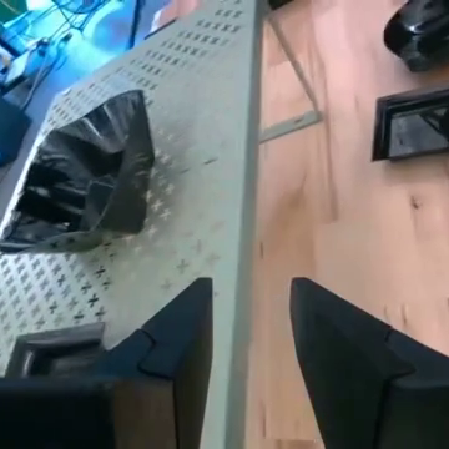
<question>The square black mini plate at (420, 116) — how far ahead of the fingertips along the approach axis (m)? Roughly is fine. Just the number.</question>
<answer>0.21</answer>
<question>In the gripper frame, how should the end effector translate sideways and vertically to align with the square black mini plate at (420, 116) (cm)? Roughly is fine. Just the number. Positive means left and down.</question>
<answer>-14, -3</answer>
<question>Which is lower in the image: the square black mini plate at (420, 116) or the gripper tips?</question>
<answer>the gripper tips</answer>
